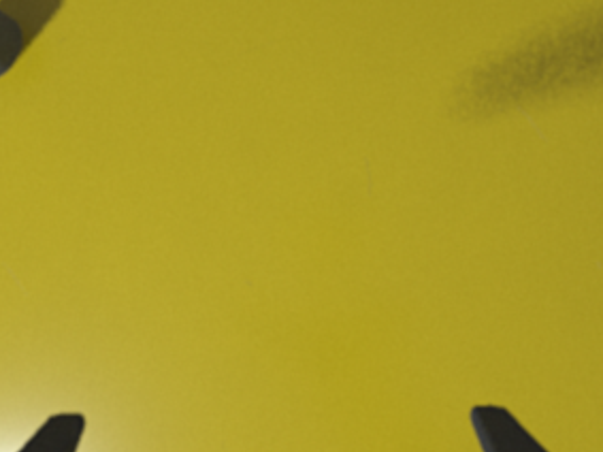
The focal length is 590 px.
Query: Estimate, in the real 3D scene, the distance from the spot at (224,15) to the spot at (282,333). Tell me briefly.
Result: Roughly 13.5 cm.
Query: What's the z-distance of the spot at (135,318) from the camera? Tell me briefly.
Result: Close to 23.7 cm.
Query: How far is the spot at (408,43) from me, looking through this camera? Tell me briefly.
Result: That's 23.5 cm.
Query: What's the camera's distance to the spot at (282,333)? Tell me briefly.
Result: The camera is 23.4 cm from the spot at (282,333).
